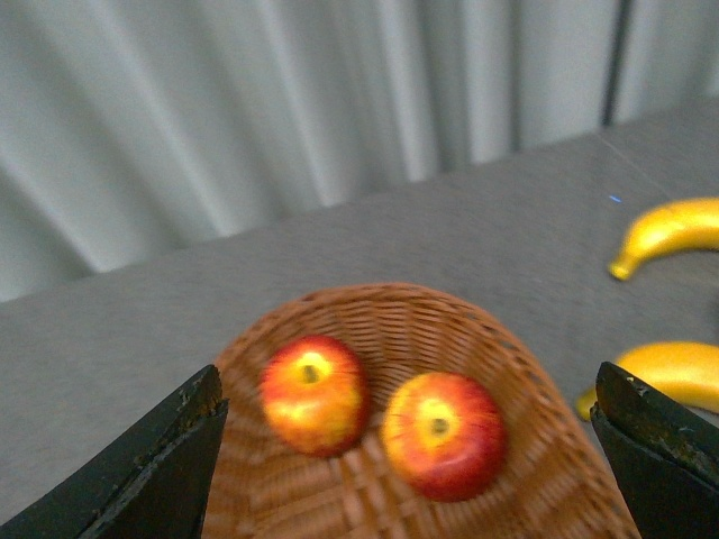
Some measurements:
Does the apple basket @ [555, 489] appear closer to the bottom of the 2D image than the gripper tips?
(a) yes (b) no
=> (a)
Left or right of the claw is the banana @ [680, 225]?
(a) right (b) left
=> (a)
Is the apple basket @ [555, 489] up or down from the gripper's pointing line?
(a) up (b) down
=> (b)
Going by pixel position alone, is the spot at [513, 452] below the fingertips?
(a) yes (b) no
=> (a)
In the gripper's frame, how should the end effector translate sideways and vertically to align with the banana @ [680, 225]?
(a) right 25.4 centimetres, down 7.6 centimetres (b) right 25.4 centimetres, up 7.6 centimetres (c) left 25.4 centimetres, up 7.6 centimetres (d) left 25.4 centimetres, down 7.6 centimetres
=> (a)
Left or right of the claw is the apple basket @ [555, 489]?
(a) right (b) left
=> (a)
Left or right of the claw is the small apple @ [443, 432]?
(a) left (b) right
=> (b)
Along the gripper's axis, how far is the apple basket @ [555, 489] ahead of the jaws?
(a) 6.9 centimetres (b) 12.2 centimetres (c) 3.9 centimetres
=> (a)
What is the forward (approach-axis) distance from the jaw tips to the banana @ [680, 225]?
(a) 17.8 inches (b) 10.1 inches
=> (b)
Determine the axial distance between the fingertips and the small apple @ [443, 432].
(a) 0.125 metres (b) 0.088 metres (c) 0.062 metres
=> (b)
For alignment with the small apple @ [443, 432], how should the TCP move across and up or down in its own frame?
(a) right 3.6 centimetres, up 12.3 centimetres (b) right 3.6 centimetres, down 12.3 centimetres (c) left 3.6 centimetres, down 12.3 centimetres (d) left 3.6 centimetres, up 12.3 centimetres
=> (b)
